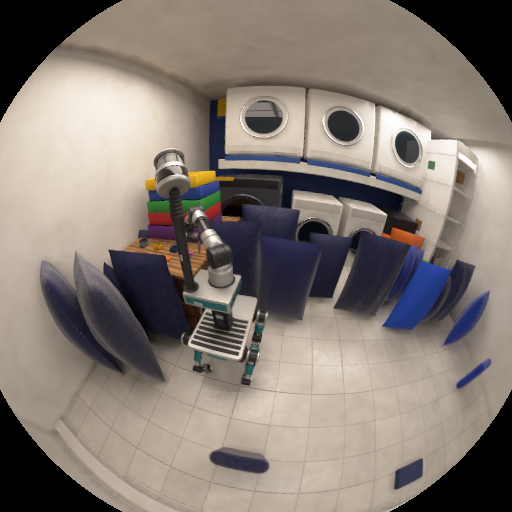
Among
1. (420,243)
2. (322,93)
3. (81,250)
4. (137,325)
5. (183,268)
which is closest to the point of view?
(183,268)

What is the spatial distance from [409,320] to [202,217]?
2.396 m

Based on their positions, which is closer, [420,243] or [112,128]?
[112,128]

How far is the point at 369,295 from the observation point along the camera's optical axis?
1.593 metres

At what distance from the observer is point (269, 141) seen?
7.392ft

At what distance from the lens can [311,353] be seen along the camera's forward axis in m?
1.510

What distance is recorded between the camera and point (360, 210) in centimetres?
232.8

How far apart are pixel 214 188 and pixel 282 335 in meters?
1.757

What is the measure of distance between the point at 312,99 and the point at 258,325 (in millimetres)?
3029

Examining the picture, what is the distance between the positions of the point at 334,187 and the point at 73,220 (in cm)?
405.6

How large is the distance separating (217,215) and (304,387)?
2.002 metres

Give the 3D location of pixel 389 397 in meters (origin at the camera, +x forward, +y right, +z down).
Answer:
(0.917, 1.292, 1.370)

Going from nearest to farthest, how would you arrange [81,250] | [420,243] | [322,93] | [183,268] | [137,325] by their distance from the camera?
[183,268]
[137,325]
[81,250]
[322,93]
[420,243]

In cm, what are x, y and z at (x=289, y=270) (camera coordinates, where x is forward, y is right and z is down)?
(147.2, 28.7, 12.4)

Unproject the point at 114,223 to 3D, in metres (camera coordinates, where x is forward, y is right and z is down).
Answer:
(1.412, -1.517, -0.349)

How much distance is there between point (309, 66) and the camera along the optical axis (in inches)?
46.32

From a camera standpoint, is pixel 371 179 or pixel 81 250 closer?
pixel 81 250

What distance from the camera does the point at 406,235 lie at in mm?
2050

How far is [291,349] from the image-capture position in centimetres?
156.4

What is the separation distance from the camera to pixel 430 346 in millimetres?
1243

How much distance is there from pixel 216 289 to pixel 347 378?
1509 millimetres

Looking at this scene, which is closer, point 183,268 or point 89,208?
point 183,268

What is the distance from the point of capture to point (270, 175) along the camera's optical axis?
2989mm
